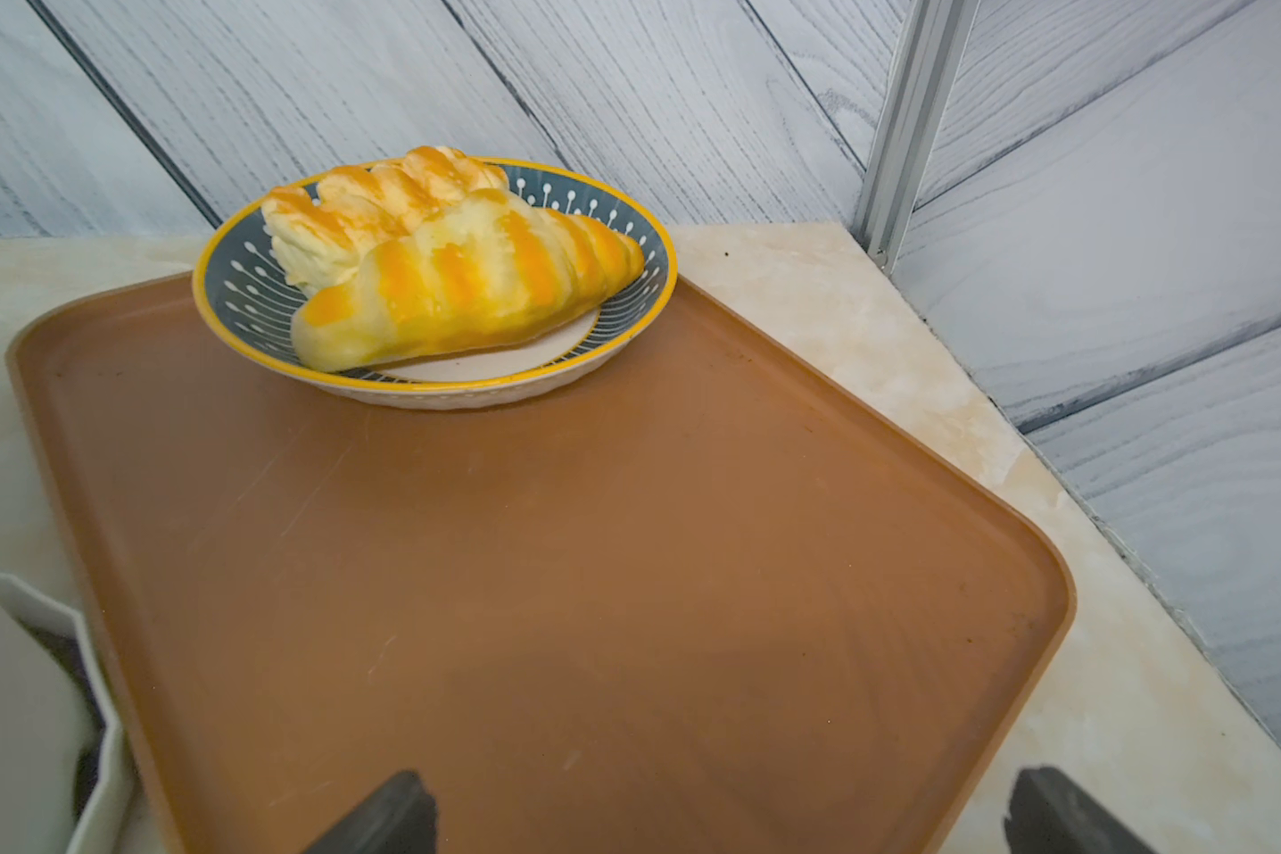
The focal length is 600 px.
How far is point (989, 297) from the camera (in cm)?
40.0
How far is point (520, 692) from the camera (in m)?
0.183
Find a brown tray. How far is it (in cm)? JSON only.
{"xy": [654, 601], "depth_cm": 21.0}
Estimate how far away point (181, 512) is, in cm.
20.8
